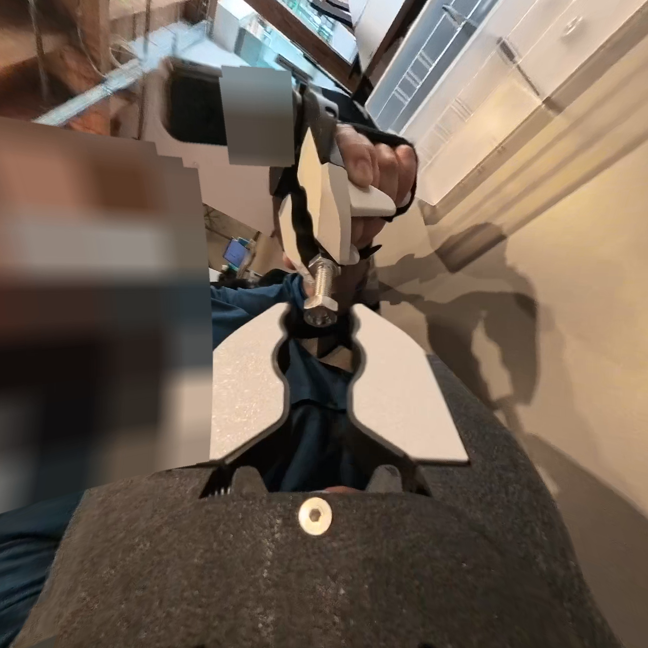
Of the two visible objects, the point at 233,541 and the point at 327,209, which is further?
the point at 327,209

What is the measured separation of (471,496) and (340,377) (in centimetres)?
44.2

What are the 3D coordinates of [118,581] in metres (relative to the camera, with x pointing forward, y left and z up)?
(0.042, 0.032, -0.040)

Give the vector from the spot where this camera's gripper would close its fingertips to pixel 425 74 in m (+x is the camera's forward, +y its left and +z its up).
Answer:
(0.248, -0.149, 0.352)

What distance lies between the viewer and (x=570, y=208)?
20.8 cm

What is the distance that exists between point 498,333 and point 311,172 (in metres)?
0.190

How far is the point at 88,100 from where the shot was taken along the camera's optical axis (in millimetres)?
3035

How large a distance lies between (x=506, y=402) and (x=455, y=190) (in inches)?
10.13

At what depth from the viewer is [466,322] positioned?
25.3 centimetres

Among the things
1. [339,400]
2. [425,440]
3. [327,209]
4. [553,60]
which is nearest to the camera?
[425,440]

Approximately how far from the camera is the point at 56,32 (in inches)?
103.41

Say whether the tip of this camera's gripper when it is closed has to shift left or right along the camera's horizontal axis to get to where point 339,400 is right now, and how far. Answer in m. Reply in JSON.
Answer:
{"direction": "right", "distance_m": 0.027}

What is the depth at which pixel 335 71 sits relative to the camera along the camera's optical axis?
9.516 feet

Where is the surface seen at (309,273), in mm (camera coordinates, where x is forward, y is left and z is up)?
(166, 9, 31)

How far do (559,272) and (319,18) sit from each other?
14.658 feet

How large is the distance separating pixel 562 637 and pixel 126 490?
0.077m

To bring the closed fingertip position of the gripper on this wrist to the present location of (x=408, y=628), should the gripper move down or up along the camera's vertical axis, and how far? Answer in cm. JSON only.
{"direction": "down", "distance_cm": 5.1}

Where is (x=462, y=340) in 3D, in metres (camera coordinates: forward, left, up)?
(0.251, -0.127, -0.015)

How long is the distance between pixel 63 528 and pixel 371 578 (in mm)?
394

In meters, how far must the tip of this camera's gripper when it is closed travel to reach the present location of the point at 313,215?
0.056

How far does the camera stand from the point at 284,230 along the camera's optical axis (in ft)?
0.658

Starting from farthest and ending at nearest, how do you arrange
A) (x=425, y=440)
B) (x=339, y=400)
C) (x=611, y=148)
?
1. (x=339, y=400)
2. (x=611, y=148)
3. (x=425, y=440)

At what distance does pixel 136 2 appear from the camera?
11.128ft

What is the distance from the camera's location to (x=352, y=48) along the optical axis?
3.163 m

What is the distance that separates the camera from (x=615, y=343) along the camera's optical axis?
161 mm

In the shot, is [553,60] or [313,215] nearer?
[313,215]

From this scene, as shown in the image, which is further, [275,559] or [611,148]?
[611,148]
